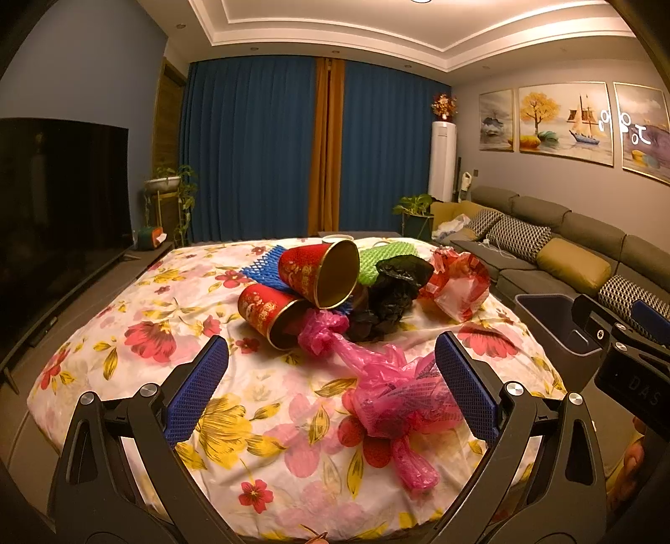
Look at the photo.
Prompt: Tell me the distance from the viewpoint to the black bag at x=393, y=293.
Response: About 28.1 cm

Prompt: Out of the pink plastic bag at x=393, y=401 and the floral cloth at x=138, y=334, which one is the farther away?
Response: The floral cloth

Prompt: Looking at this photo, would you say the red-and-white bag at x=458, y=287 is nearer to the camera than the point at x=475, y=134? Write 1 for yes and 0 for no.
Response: 1

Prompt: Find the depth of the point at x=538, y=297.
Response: About 45.5 cm

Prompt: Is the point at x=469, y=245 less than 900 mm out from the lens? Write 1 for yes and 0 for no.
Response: 0

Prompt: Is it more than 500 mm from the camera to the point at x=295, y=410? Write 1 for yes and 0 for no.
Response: 0

